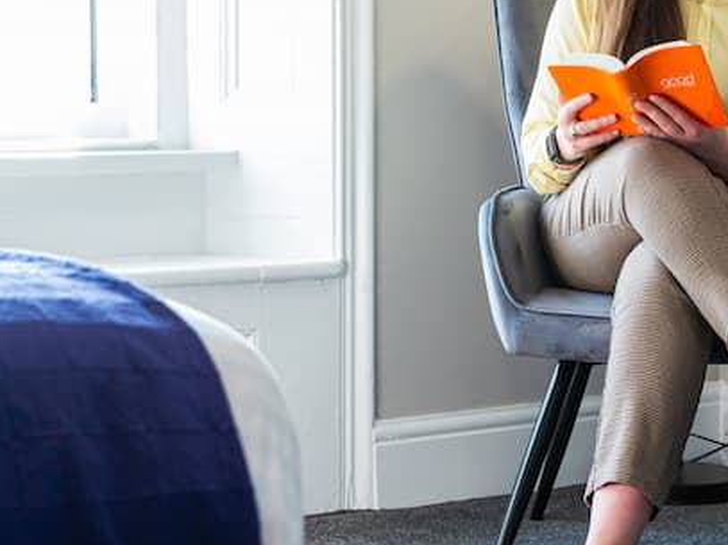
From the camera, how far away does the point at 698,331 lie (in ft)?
7.18

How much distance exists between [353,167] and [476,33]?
33 centimetres

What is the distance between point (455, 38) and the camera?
309 cm

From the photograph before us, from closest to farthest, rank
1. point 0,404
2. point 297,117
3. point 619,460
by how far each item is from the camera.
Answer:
1. point 0,404
2. point 619,460
3. point 297,117

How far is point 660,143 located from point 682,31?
1.13 feet

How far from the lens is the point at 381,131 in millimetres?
3032

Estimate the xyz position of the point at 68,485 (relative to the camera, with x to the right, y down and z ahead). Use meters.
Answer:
(-0.14, 0.10, 0.87)

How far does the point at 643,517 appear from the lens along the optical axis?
2.16 m

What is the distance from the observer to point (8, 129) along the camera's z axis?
10.6ft

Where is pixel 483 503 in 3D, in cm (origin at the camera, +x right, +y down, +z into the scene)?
(20, 39, 307)

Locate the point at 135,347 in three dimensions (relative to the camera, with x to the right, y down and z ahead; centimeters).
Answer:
(-11, 4, 92)

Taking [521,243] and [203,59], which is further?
[203,59]

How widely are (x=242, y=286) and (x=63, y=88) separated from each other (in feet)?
2.00

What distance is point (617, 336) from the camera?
2.19m

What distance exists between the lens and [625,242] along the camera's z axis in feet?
7.67

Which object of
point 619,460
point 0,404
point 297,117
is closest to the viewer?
point 0,404

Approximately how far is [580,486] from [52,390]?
242 cm

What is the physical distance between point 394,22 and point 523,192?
61 cm

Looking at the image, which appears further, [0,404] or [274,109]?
[274,109]

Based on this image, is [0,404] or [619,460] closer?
[0,404]

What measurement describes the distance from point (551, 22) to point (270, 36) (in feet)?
2.26

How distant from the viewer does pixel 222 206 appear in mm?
3304

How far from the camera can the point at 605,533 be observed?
215 centimetres
